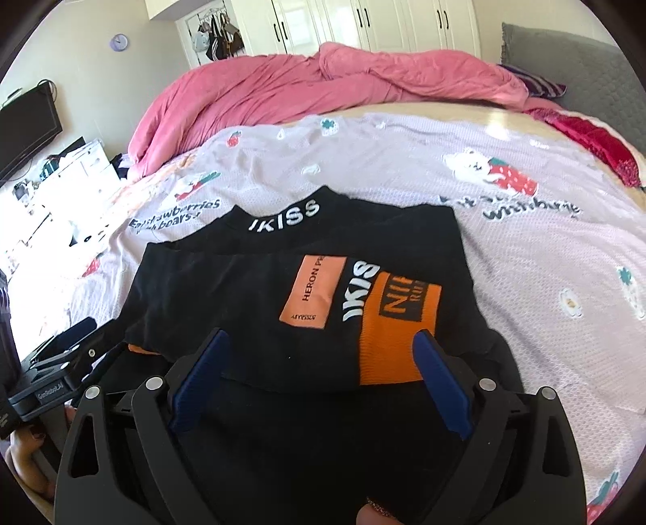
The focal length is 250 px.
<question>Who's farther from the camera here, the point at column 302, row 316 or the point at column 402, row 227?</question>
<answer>the point at column 402, row 227</answer>
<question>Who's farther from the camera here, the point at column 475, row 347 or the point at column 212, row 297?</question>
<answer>the point at column 212, row 297</answer>
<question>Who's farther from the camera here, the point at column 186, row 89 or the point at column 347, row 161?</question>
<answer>the point at column 186, row 89</answer>
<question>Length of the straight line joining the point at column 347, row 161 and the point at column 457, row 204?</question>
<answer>approximately 20.6 centimetres</answer>
